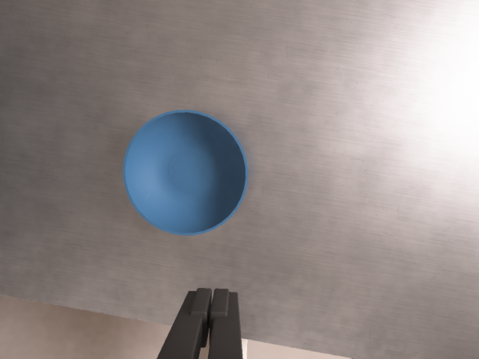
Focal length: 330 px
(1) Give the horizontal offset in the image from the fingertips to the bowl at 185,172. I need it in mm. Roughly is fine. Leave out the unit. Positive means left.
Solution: 60
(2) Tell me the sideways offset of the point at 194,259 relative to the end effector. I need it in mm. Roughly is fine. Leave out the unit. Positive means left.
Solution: 50
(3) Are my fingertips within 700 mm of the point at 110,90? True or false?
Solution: True.
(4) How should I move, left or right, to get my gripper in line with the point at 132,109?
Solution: left
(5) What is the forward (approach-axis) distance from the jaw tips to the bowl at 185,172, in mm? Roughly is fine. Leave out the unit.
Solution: 289
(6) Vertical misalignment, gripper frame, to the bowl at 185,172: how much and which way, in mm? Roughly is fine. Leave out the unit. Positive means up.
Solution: 34
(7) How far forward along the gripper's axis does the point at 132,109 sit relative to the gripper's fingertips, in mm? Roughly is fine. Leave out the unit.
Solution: 294
